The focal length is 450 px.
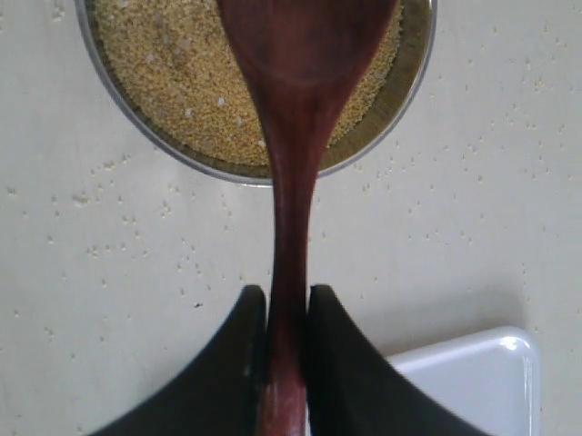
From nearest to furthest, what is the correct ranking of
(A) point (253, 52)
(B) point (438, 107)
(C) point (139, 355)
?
(A) point (253, 52), (C) point (139, 355), (B) point (438, 107)

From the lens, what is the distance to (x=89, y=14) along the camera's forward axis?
0.502 feet

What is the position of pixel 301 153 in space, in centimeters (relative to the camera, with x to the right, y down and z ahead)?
(0.3, -1.0, 10.1)

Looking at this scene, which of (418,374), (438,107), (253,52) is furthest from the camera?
(418,374)

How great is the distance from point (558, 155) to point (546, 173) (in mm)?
14

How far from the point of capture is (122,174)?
22.1 cm

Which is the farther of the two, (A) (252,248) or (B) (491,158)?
(B) (491,158)

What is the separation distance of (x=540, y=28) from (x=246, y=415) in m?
0.30

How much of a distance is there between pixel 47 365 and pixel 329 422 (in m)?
0.20

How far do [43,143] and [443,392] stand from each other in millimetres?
284

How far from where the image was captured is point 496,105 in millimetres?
282

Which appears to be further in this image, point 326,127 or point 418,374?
point 418,374

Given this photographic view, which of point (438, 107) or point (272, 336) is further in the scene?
point (438, 107)

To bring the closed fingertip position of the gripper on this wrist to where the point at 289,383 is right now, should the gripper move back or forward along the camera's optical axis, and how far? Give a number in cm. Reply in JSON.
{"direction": "back", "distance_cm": 1.8}

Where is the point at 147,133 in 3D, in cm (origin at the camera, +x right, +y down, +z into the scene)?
(-5.1, -2.3, 16.1)

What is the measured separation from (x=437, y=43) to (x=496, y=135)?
72 millimetres

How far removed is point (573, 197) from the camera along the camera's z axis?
0.31m

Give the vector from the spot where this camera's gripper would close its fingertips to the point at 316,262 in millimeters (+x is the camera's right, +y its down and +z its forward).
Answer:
(16, 5, 141)

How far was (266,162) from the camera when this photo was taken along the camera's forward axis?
196mm

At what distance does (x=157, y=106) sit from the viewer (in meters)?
0.17

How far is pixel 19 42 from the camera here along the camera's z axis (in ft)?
0.66

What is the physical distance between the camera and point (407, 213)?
0.901ft

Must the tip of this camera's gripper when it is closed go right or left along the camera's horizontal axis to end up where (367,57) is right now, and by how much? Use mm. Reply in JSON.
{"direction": "right", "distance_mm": 19}

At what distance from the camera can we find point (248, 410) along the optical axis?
71 mm

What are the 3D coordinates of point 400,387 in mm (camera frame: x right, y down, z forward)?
(18, 31, 73)

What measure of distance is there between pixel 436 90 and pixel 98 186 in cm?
19.5

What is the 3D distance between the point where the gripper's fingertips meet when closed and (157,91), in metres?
0.10
